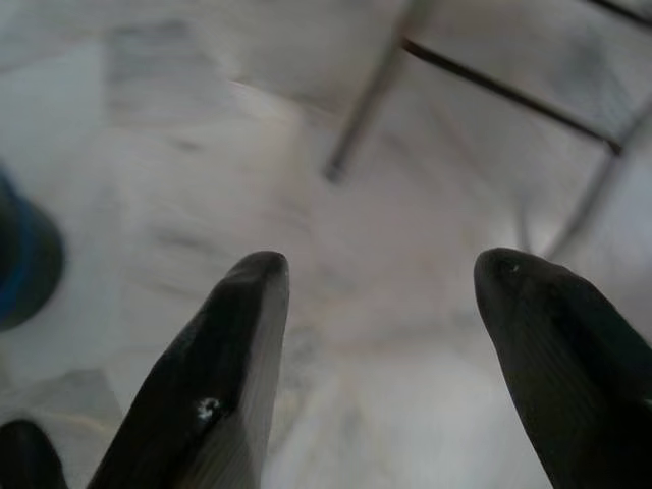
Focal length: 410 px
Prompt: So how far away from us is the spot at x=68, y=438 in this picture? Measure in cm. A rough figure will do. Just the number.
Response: 63

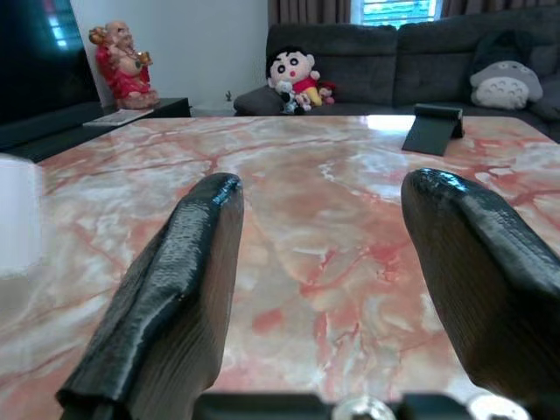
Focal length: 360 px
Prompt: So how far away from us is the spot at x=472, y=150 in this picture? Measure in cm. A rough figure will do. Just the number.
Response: 56

